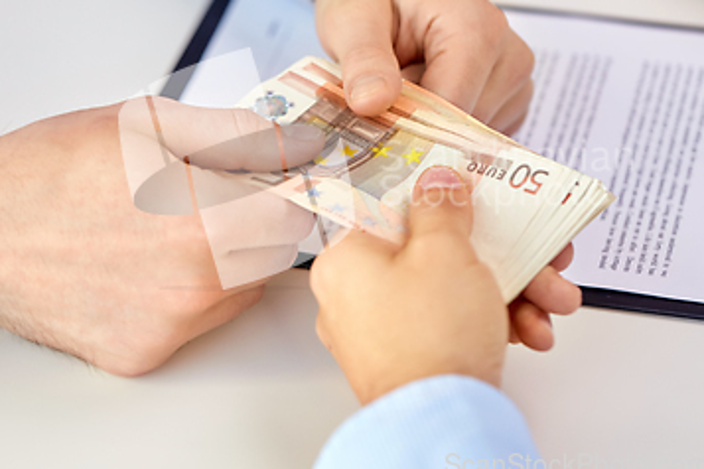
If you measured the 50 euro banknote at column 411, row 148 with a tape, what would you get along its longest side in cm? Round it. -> around 13 centimeters
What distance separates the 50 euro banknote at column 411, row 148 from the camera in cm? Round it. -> around 47 centimeters
